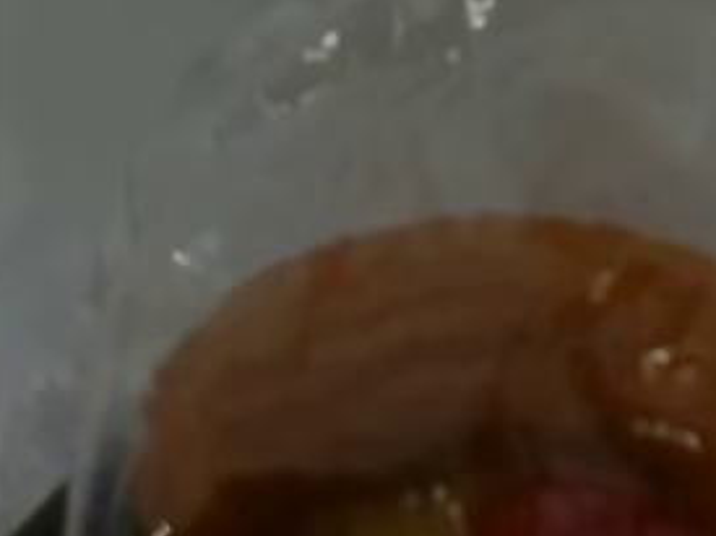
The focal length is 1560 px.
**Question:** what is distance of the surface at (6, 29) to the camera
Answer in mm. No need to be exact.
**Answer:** Roughly 144 mm from the viewpoint.

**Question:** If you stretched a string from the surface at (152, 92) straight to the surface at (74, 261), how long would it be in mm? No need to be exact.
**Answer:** I get 18 mm.

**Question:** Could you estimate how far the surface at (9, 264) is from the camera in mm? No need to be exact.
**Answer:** About 151 mm.

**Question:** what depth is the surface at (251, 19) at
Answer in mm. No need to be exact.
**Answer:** Looks like 141 mm.

